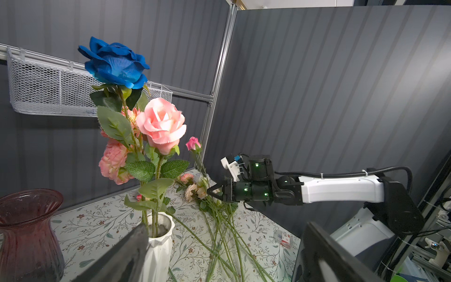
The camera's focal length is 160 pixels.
- For a loop over y counting down from height-1 in top-left-origin pixel coordinates, which is reached first, the deep blue rose seen at (114, 66) or the white vase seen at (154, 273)?
= the white vase
- In an image editor, if I drag the white vase horizontally until it overlaps the gripper, which direction, left or right, do I drag?
= right
- If a crop mistakenly cut the deep blue rose seen at (114, 66) out of the photo, which half was kept, right or left?
= right
- Scanning the gripper right-to-left across the camera view, does it line up with the white vase after or before crossing where it is now?
= after
- Sorting the white vase and the pink rose seen at (160, 121) by pixel row counted from the top, largest first, which ends up first in the list: the pink rose seen at (160, 121) or the white vase?
= the white vase
